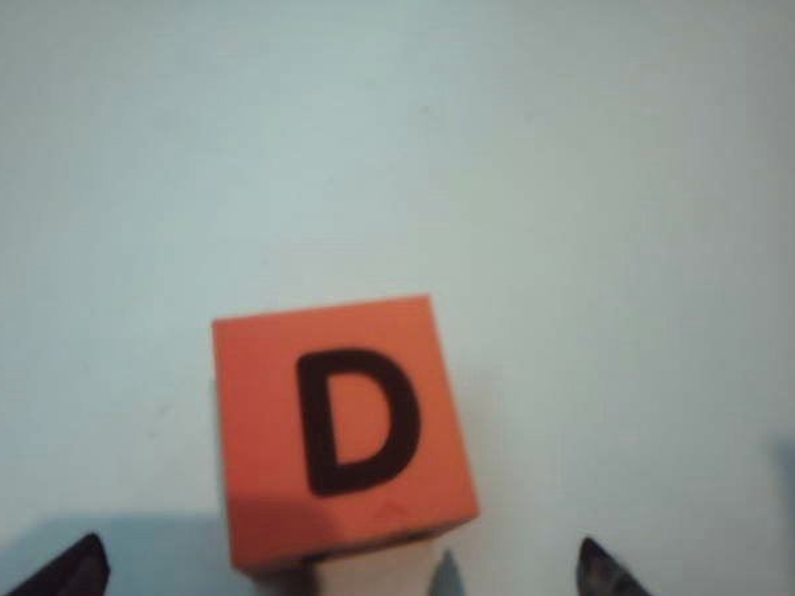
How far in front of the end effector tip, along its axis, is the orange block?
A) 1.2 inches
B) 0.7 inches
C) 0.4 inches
A) 1.2 inches

